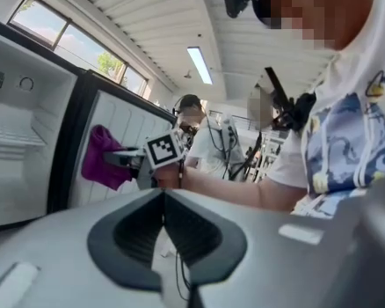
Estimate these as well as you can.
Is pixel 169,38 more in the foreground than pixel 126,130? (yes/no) No
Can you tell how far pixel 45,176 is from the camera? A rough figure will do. I'd estimate 0.2 meters.
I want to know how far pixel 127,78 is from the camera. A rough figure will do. It's 2.7 meters away.
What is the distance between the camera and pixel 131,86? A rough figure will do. 2.9 meters, roughly.
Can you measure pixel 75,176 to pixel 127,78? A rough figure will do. Around 3.4 meters, point to point.
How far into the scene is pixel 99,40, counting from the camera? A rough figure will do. I'd estimate 1.6 meters.
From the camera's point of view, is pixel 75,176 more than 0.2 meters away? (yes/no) Yes
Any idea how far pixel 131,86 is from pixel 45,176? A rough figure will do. That's roughly 3.5 meters.
